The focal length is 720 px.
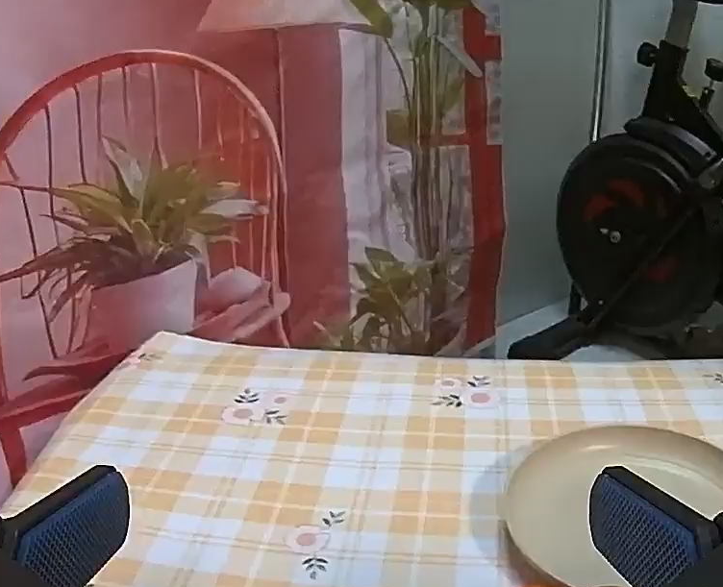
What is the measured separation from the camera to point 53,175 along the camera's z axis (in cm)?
68.4

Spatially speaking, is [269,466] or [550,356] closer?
[269,466]

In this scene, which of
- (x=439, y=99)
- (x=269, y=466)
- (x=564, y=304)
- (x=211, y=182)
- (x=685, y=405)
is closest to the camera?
(x=269, y=466)

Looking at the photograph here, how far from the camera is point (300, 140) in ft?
3.034

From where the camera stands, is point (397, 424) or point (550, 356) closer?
point (397, 424)

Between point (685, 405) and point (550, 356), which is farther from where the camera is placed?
point (550, 356)

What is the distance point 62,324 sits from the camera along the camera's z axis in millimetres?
736

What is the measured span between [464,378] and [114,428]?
0.329m

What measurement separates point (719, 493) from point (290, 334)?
0.650 meters

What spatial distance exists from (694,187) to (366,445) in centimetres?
111.1

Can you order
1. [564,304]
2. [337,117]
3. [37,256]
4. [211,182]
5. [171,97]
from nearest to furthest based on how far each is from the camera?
[37,256]
[171,97]
[211,182]
[337,117]
[564,304]

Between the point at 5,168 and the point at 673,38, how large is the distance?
4.300 ft

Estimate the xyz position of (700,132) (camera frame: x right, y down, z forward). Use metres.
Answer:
(0.720, -0.345, 1.381)

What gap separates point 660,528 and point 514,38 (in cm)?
169.9

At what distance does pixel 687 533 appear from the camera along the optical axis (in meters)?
0.100

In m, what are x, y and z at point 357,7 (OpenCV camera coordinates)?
(-0.005, -0.391, 0.927)

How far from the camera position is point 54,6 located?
24.78 inches

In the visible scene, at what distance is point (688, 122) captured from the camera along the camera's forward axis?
138.9 centimetres

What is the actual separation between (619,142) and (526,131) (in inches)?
10.77

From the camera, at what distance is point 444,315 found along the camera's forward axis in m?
1.238

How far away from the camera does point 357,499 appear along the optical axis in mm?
518

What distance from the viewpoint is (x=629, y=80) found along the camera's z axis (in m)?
1.768

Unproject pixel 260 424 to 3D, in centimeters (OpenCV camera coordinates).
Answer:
(-8.9, 11.4, 61.7)
